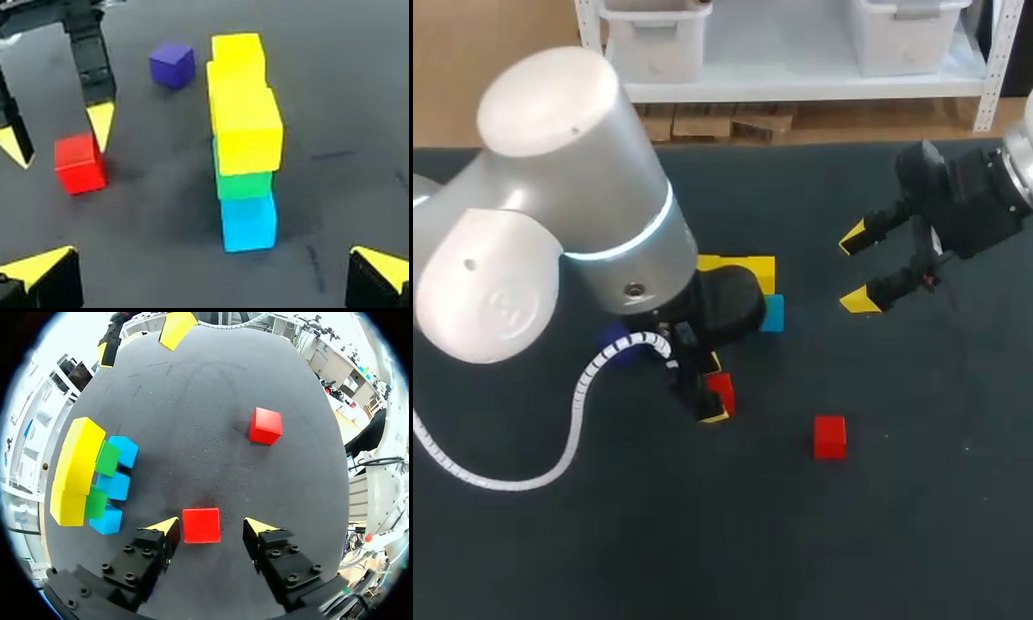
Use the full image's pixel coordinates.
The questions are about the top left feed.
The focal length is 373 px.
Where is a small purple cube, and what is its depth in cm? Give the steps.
Location: (172, 67)
Opposite edges: (172, 43), (172, 90)
Apparent size = 90 - 43 = 47 px
Real size ~ 4.5 cm
Depth = focal length * real size / apparent size = 373 * 4.5 / 47 = 35.7 cm
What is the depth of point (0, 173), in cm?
27.0
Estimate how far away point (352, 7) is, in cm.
46.3
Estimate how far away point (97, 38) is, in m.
0.214
